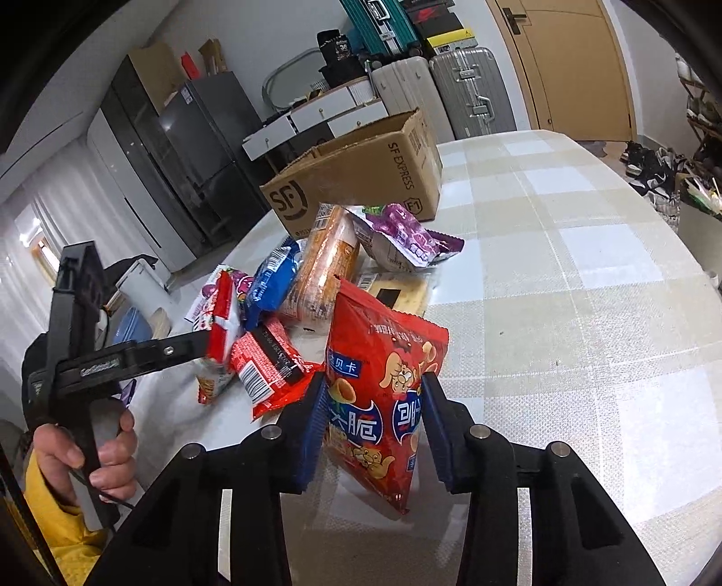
How far does the camera sit from the spot at pixel (445, 113)?

1.25 meters

I'd like the distance from the camera to the spot at pixel (439, 418).

0.09 meters

Estimate the camera's range to the spot at pixel (257, 215).

2.05 meters

In this picture, how far from the camera is the spot at pixel (484, 127)?

1.24 meters

